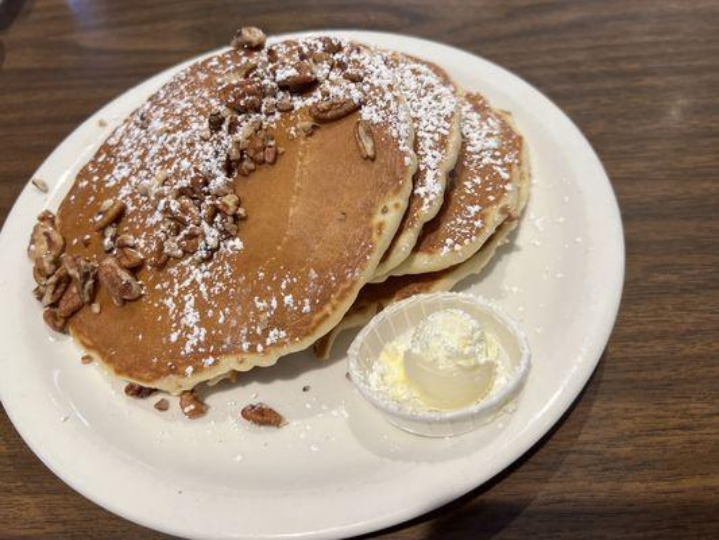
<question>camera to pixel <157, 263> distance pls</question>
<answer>About 35.6 centimetres.</answer>
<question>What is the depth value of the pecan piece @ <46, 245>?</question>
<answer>About 38.3 centimetres.</answer>
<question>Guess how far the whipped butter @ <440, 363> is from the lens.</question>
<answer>About 32.1 centimetres.</answer>
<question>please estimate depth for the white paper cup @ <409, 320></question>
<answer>About 34.8 centimetres.</answer>
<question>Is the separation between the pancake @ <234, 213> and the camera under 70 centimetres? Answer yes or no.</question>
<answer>Yes.</answer>
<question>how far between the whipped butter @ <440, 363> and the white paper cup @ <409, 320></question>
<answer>About 3.0 centimetres.</answer>
